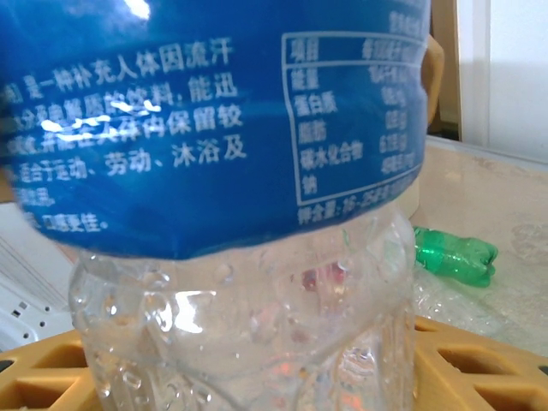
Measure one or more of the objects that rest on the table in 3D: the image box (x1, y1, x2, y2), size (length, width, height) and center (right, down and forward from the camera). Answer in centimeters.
green plastic bottle: [414, 227, 498, 288]; [9.6, 4.8, 5.7]; [24.0, 7.6, 45.3] cm

